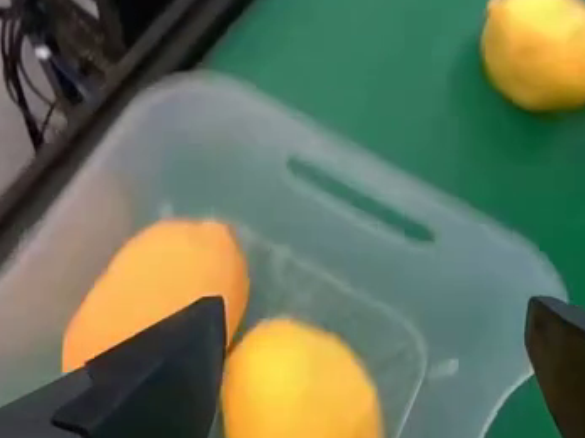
- If you measured straight from pixel x=112, y=56 to the lemon at x=543, y=42 with a ruler, what would you get? Answer in centimetres. Answer in a sentence.
- Between pixel x=112, y=56 and the lemon at x=543, y=42, the distance is 58.6 cm.
- From this vantage point, how far off is pixel x=452, y=64? Answer in centimetres. Answer in a sentence.
- Along the camera's viewing axis, pixel x=452, y=64 is 29.2 cm out.
- Please report the distance between the lens and the lemon at x=543, y=42. Answer in centimetres. Answer in a sentence.
- The camera sees the lemon at x=543, y=42 at a depth of 25.3 cm.
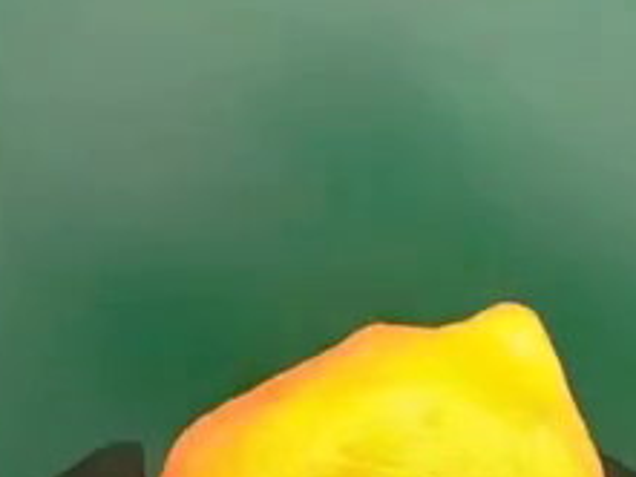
- If you measured straight from pixel x=168, y=122 to pixel x=93, y=354 with a ruler, what would you get? Answer in centimetres. Answer in a sentence.
- Between pixel x=168, y=122 and pixel x=93, y=354, the distance is 3.6 cm.
- From this vantage point, how far off is pixel x=168, y=122? Answer in centimetres. Answer in a sentence.
- Along the camera's viewing axis, pixel x=168, y=122 is 13.5 cm out.
- Please report the distance between the lens and pixel x=611, y=406. Answer in centimetres. Answer in a sentence.
- The camera sees pixel x=611, y=406 at a depth of 13.6 cm.
